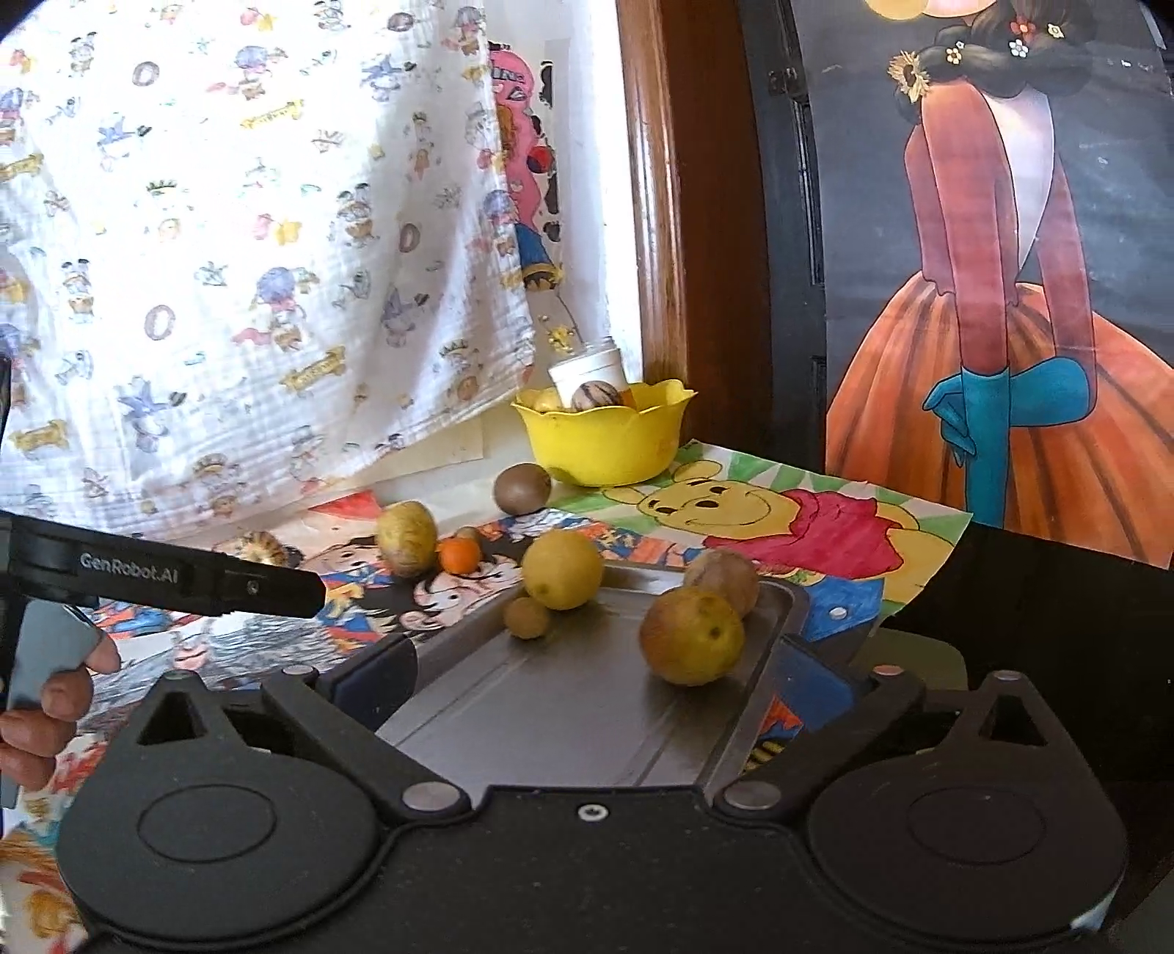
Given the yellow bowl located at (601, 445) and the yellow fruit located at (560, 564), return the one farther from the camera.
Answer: It's the yellow bowl.
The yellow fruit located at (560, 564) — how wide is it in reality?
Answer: roughly 5.4 cm
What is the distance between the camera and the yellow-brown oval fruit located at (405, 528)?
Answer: I'd estimate 42.5 cm.
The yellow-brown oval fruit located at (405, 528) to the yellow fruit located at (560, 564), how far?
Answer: My estimate is 14.7 cm.
